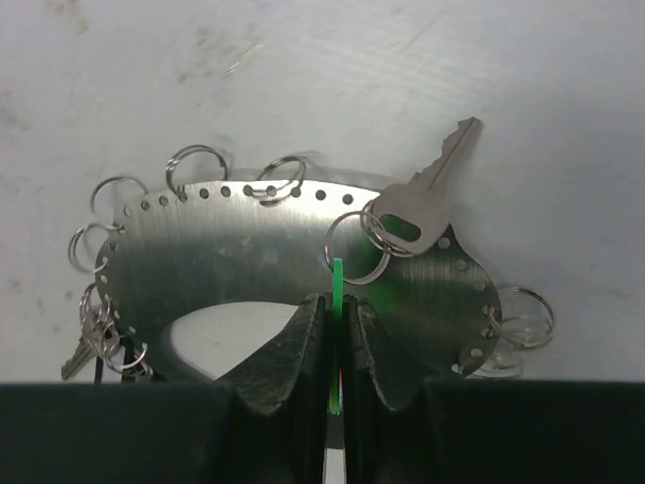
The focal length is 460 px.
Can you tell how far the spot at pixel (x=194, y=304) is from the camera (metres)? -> approx. 0.205 m
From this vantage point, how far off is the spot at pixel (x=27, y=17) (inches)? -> approx. 7.9 in
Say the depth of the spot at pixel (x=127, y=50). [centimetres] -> approx. 18.9 cm
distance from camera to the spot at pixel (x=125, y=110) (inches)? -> approx. 7.7 in
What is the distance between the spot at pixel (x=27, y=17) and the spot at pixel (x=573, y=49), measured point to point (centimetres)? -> approx. 21.5 cm
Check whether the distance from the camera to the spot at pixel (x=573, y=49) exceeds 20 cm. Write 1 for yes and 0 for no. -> 0
